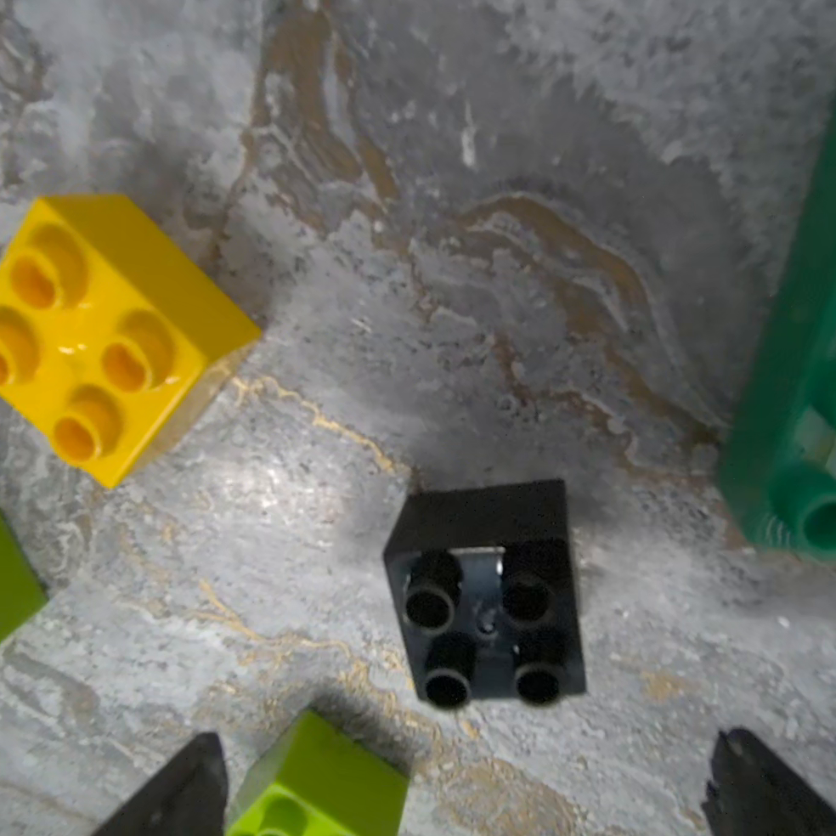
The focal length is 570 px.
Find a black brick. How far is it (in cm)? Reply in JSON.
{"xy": [487, 594], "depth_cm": 9.6}
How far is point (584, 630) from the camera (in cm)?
12.1
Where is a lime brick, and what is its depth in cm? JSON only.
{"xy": [313, 815], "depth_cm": 12.2}
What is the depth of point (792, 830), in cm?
7.4
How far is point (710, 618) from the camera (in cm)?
11.6
